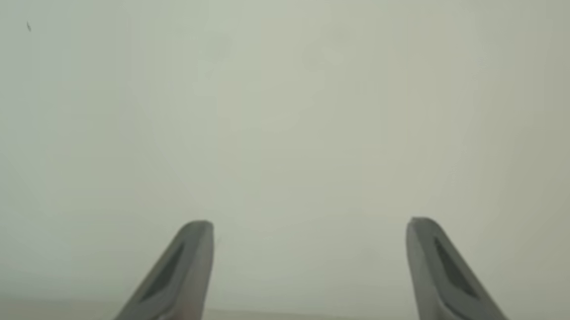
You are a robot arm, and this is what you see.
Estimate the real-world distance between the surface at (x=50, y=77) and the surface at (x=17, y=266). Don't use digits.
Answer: ten inches
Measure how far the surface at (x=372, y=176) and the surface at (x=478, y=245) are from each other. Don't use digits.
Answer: six inches
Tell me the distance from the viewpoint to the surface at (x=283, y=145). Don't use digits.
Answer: twenty-two inches
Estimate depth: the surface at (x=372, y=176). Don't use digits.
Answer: twenty-one inches
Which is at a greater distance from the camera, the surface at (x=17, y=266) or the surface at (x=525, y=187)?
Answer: the surface at (x=17, y=266)
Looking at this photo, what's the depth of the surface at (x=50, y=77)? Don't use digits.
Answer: twenty-three inches
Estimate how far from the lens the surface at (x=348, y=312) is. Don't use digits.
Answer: twenty-three inches
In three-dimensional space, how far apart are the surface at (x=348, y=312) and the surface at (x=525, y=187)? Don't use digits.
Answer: ten inches
